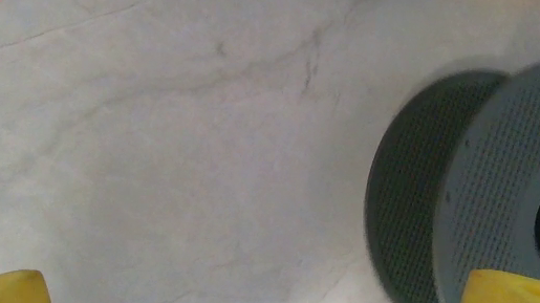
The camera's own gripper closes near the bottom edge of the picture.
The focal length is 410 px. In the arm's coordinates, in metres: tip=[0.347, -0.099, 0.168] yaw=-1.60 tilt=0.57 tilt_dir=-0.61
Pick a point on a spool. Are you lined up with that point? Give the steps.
Spool: at (510, 199)
Spot straight below the gripper: (166, 202)
Gap right in the image ≈ 0.176 m
Gap up in the image ≈ 0.002 m
Image right, in the arm's axes = (cos(yaw), sin(yaw)) = (cos(-1.60), sin(-1.60)) = (-0.029, -1.000)
Image up, in the arm's axes = (-sin(yaw), cos(yaw)) = (1.000, -0.029)
Move = gap right × image right + gap up × image up = 0.176 × (-0.029, -1.000) + 0.002 × (1.000, -0.029) = (-0.003, -0.176) m
New position = tip + move = (0.347, -0.099) + (-0.003, -0.176) = (0.344, -0.275) m
Distance to move = √((-0.003)² + (-0.176)²) = 0.176 m
Lined up (within 0.02 m)? 0.176 ≥ 0.02, so no
